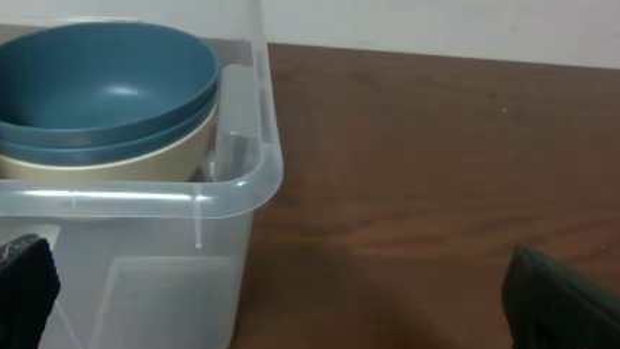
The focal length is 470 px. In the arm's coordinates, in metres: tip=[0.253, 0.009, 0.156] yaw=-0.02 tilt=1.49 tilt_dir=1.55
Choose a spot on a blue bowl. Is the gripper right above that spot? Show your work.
Blue bowl: pixel (89, 80)
Going straight down, the gripper lands: below the image
Gap right in the image ~ -0.149 m
Gap up in the image ~ 0.273 m
Image right, in the arm's axes = (cos(yaw), sin(yaw)) = (cos(-0.02), sin(-0.02)) = (1.000, -0.020)
Image up, in the arm's axes = (-sin(yaw), cos(yaw)) = (0.020, 1.000)
Move = gap right * image right + gap up * image up = -0.149 * (1.000, -0.020) + 0.273 * (0.020, 1.000) = (-0.144, 0.276) m
New position = tip + move = (0.253, 0.009) + (-0.144, 0.276) = (0.109, 0.285) m
Distance to move = sqrt((-0.144)**2 + 0.276**2) = 0.311 m
Lined up (within 0.02 m)? 0.311 >= 0.02, so no
